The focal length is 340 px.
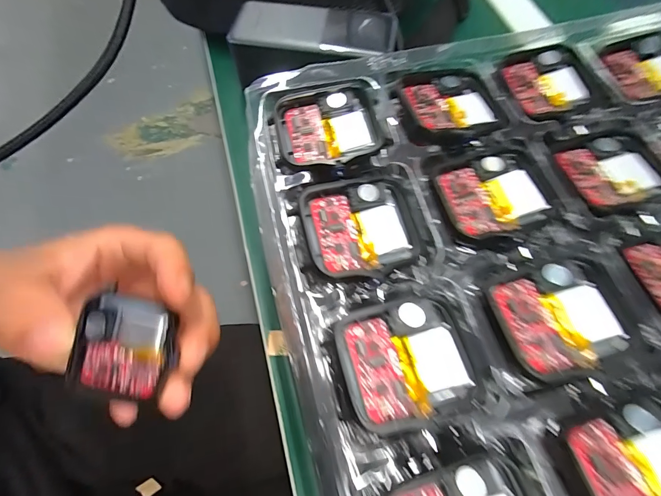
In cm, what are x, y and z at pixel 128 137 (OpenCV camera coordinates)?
(-66.7, -36.6, 111.6)

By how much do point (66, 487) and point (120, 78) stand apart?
1.319 metres

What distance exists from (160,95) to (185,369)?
1.391 meters

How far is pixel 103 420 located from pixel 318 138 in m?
0.313

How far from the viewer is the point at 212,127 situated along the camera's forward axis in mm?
1127

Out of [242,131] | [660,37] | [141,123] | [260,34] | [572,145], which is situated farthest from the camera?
[141,123]

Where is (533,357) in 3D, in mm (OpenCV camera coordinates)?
(67, 36, 111)

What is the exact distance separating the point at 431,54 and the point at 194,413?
1.124ft

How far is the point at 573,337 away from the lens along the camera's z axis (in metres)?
0.112

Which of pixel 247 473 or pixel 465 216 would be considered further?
pixel 247 473

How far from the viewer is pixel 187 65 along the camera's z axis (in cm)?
116.1

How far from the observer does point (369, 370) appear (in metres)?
0.108

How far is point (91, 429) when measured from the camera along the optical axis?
28.8 cm

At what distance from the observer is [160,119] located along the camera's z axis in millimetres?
1128

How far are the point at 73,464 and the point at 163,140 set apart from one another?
1.043 m

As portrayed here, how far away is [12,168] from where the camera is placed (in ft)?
3.461

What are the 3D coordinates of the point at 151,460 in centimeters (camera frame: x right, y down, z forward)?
(-15.9, 18.8, 29.9)

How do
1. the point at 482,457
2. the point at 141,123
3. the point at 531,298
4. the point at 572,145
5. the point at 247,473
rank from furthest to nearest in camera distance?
1. the point at 141,123
2. the point at 247,473
3. the point at 572,145
4. the point at 531,298
5. the point at 482,457

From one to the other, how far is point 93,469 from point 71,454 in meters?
0.022

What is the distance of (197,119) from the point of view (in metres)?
1.127

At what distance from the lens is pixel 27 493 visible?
0.253 metres

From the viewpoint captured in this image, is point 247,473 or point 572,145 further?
point 247,473

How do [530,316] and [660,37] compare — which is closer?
[530,316]
